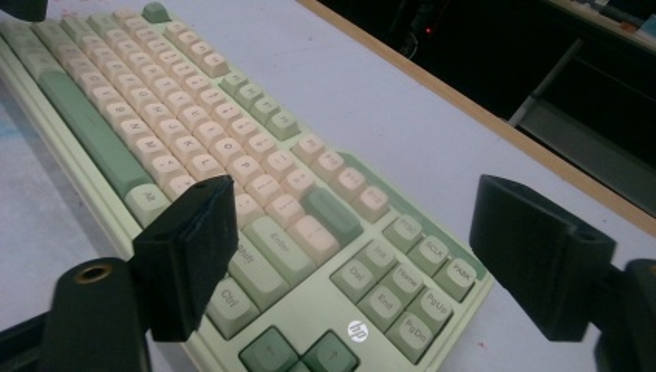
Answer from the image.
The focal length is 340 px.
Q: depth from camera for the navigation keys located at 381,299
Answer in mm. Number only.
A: 168
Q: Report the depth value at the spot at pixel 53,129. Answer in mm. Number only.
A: 198
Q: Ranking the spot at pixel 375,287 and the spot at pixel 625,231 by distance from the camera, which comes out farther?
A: spot at pixel 625,231
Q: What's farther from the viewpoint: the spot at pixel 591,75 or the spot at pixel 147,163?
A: spot at pixel 591,75
